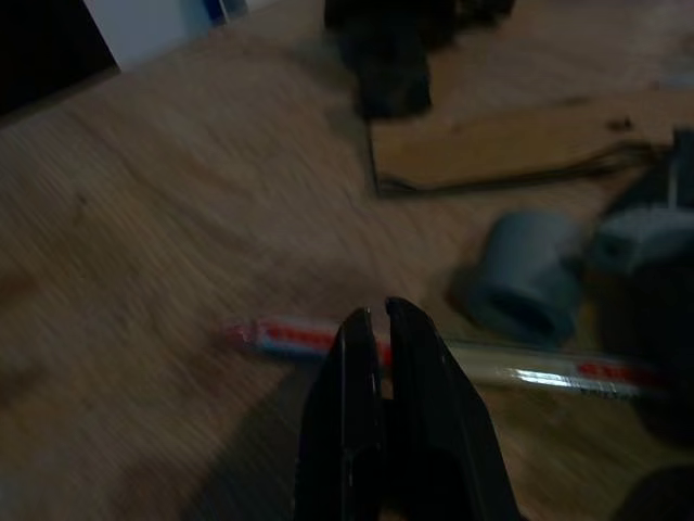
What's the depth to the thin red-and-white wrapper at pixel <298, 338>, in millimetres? 127 millimetres.
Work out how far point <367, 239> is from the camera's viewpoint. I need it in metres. 0.157 metres.
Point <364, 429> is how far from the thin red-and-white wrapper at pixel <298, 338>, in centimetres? 6.2 centimetres.
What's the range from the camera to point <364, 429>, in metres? 0.068 metres.
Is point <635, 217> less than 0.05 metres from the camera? Nope.
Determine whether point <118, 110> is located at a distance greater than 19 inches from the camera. Nope.
